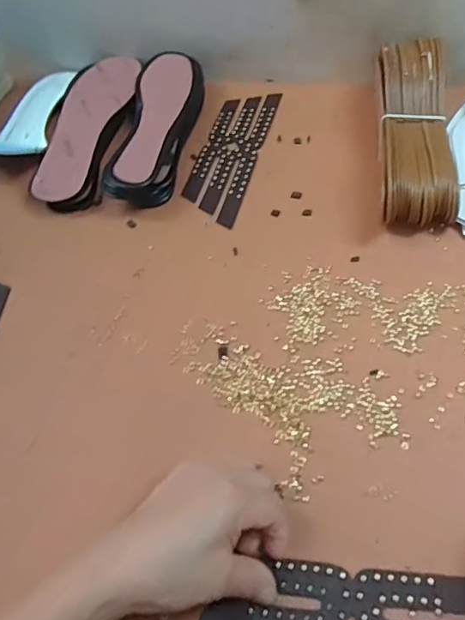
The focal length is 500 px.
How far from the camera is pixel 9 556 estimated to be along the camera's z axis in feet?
1.530

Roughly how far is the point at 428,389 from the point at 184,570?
0.723 feet

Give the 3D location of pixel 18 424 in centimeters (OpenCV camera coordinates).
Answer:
(-16.1, 7.8, 45.4)

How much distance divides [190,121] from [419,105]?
26.9cm

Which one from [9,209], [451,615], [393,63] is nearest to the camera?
[451,615]

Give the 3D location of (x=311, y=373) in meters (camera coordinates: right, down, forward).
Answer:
(0.070, 0.049, 0.445)

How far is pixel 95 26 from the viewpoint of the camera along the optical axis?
697 mm

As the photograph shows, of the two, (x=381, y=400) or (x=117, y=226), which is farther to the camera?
(x=117, y=226)

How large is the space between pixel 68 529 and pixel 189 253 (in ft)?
0.791

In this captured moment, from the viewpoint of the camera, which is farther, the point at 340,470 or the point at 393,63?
the point at 393,63

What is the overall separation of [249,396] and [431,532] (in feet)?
0.539

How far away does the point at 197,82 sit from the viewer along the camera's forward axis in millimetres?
570

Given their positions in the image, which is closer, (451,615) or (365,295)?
(451,615)

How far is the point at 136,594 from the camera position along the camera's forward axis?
0.339m

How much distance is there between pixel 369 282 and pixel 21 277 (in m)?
0.332

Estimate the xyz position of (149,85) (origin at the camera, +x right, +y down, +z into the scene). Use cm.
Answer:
(-9.8, -26.5, 55.9)

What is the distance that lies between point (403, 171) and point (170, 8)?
1.268ft

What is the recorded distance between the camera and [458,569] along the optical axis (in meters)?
0.371

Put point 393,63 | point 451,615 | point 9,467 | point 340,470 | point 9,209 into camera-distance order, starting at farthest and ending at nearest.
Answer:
point 9,209, point 393,63, point 9,467, point 340,470, point 451,615

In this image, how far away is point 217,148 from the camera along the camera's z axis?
0.564 m

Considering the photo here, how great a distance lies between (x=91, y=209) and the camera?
55.2 centimetres

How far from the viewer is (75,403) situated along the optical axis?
0.466 metres

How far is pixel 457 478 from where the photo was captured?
1.293ft
